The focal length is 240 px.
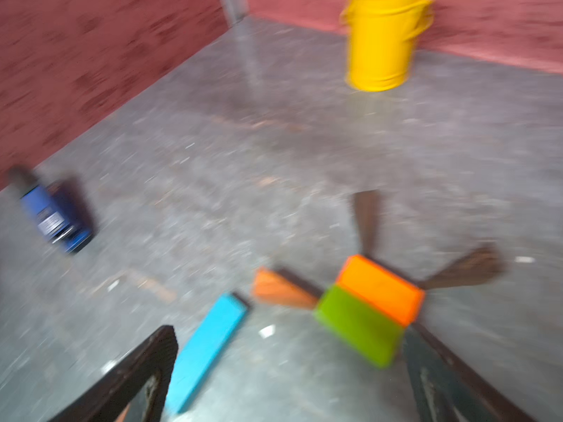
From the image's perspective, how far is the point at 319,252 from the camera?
252mm

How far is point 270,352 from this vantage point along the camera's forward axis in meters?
0.21

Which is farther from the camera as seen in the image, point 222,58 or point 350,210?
point 222,58

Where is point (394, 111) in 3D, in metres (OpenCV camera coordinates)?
(0.163, -0.133, 0.334)

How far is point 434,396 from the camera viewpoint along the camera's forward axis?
78mm

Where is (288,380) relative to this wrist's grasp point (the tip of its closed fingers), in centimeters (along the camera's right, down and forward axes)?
(0.4, 8.3, 10.5)

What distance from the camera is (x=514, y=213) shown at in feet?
0.76

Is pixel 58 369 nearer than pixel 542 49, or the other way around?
pixel 58 369

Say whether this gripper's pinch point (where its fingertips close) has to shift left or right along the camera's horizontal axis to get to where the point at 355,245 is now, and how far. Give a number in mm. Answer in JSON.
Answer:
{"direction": "right", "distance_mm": 75}

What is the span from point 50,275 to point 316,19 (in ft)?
2.09

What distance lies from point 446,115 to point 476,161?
0.260 ft

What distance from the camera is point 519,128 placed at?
278 mm

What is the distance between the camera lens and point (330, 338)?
8.28 inches

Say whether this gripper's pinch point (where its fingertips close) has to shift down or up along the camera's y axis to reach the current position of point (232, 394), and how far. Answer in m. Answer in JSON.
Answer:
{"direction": "down", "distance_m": 0.095}

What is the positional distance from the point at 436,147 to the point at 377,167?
78mm

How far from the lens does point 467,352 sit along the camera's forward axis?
0.19 m

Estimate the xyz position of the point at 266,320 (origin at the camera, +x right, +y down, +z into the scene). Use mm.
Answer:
(-14, 97, 228)

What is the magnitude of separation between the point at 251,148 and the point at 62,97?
0.44m

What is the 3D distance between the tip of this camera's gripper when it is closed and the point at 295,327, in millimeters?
134

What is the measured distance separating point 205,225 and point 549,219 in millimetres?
360

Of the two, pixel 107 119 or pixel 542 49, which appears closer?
pixel 542 49

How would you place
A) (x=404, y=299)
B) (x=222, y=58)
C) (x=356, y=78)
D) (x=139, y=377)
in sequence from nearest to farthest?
(x=139, y=377) → (x=404, y=299) → (x=356, y=78) → (x=222, y=58)

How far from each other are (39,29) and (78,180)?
0.890 ft

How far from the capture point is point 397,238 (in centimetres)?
24.3

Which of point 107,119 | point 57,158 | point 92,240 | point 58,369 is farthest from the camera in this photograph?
point 107,119

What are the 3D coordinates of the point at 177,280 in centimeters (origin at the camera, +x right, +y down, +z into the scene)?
(-11.5, 7.2, 26.8)

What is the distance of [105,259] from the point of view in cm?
30.2
